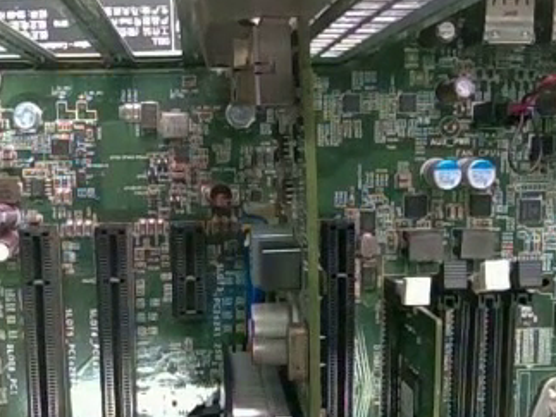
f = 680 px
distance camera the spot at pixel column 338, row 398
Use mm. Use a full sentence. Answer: From where the picture was taken, the spot at pixel column 338, row 398 is about 191 mm away.
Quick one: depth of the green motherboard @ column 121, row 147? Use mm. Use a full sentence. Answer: From the lens, the green motherboard @ column 121, row 147 is about 185 mm away.
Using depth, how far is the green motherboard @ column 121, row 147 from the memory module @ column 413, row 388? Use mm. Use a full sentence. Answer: Going straight from the green motherboard @ column 121, row 147 to the memory module @ column 413, row 388 covers 101 mm.
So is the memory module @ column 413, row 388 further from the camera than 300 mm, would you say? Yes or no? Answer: No
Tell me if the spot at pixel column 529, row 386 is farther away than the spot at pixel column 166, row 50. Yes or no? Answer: Yes
